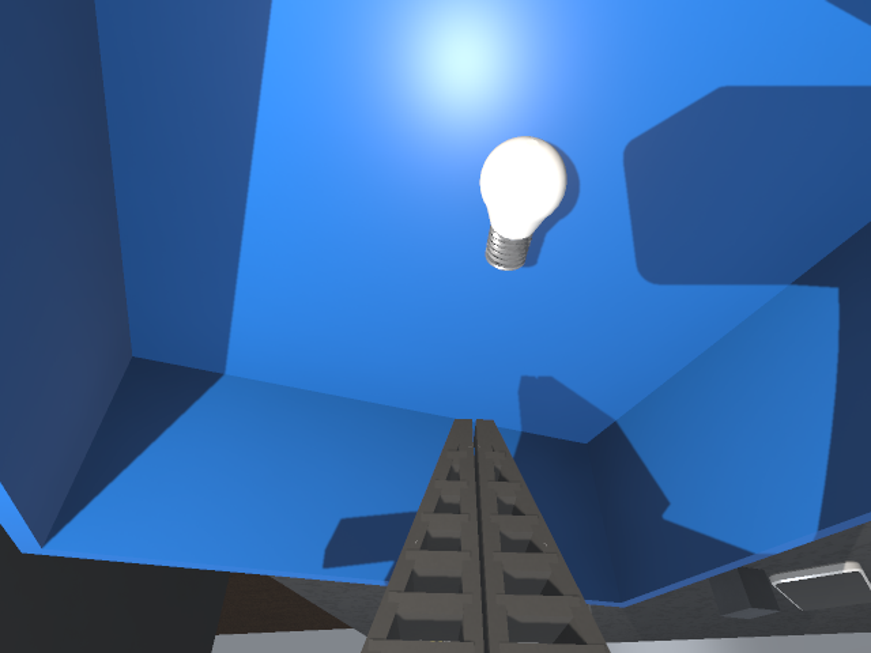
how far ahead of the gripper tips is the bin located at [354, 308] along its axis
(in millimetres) Approx. 54 millimetres.
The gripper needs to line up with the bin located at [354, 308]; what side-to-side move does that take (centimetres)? Left: 3.9 centimetres.
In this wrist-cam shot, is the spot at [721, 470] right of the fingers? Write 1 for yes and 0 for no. 1
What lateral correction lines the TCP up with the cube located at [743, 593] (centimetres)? Right: 24.1 centimetres.
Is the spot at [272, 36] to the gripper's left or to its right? Left.
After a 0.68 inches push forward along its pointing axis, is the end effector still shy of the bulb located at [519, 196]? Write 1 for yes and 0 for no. 1
